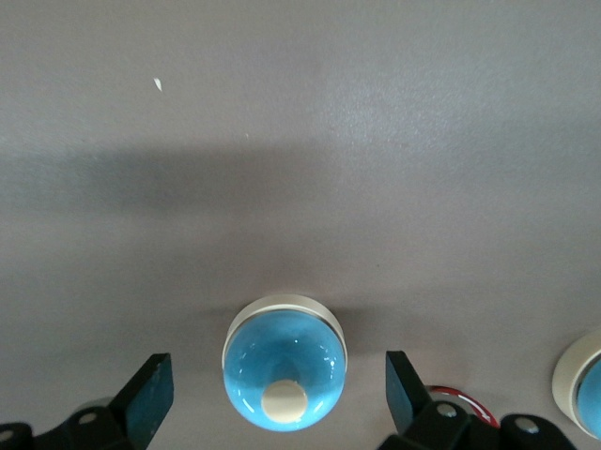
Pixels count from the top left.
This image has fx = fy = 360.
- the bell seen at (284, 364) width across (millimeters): 58
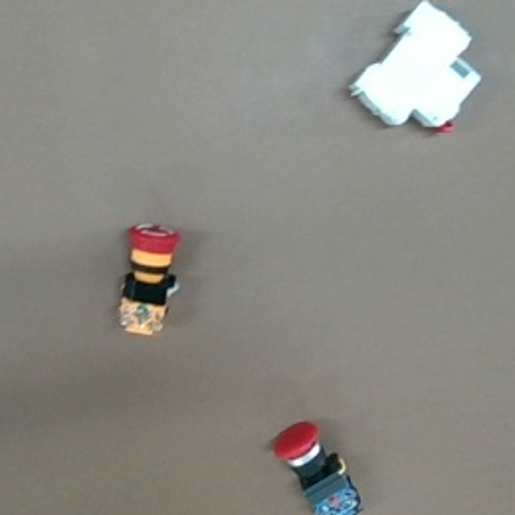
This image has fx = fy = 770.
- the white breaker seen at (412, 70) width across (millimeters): 83
